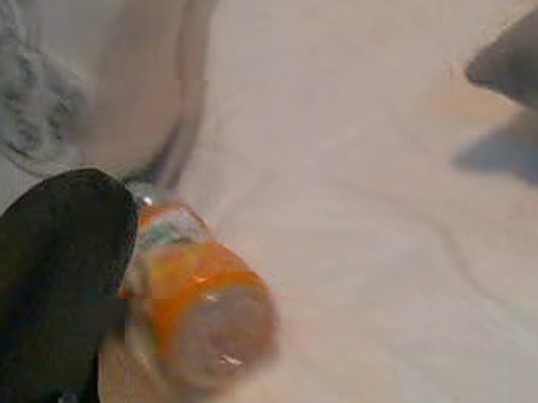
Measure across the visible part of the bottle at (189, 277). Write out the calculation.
True size ≈ 5.6 cm
Opposite edges: (134, 333), (223, 244)
Apparent size = √((223 - 134)² + (333 - 244)²) = 126 px
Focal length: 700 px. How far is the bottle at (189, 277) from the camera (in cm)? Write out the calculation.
Depth = focal length × true size / apparent size = 700 × 5.6 / 126 = 31.1 cm
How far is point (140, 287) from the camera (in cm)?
31.1
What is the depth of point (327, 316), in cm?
34.2
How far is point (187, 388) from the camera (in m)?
0.313
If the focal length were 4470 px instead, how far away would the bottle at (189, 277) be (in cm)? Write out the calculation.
Depth = focal length × true size / apparent size = 4470 × 5.6 / 126 = 198.7 cm
